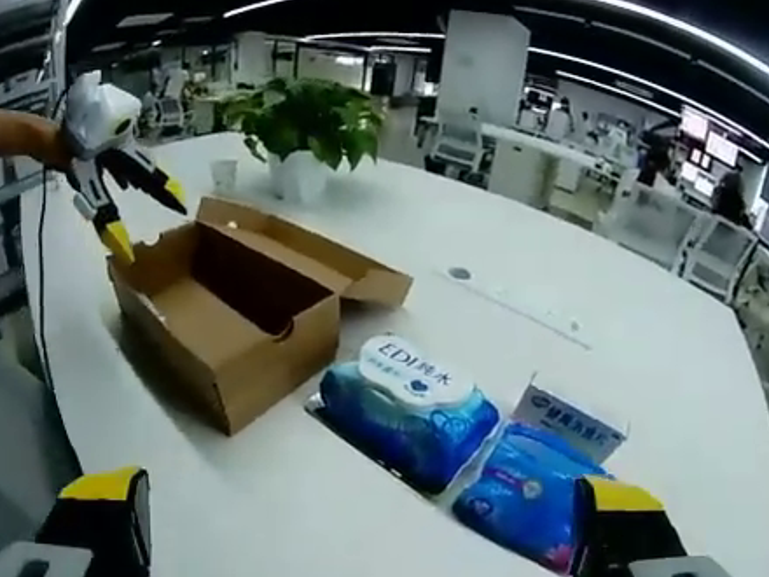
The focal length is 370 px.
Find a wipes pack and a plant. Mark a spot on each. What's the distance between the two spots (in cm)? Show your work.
Wipes pack: at (418, 417), depth ≈ 28.2 cm
Plant: at (320, 116), depth ≈ 70.6 cm
Difference across the image ≈ 51.0 cm
Depth difference = 70.6 - 28.2 = 42.4 cm
Straight-line distance = √(difference across the image² + depth difference²) = √(51.0² + 42.4²) = 66.3 cm
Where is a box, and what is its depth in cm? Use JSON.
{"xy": [235, 296], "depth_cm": 48.7}
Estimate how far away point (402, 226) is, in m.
0.765
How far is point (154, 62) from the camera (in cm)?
458.4
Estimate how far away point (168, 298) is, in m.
0.480
